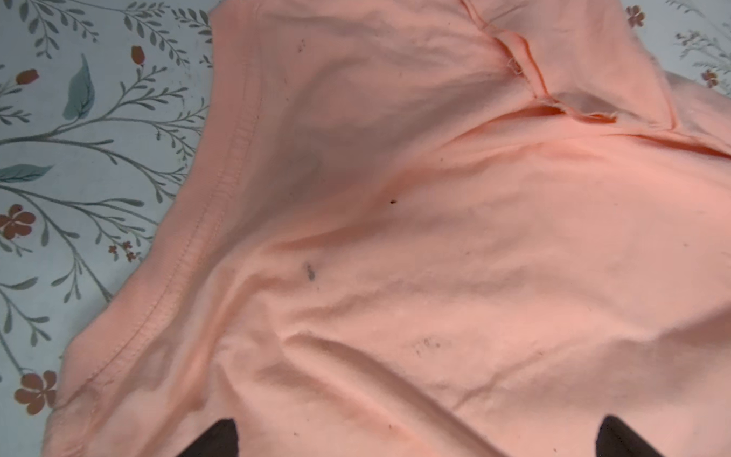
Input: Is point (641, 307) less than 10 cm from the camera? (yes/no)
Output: no
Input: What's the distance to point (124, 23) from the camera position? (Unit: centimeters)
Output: 21.6 cm
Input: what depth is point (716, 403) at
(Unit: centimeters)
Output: 20.9 cm
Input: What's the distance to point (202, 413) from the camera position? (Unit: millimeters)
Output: 192 mm
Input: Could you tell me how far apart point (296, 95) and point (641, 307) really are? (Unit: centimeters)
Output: 25.1 cm
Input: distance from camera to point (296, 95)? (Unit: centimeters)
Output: 21.7 cm
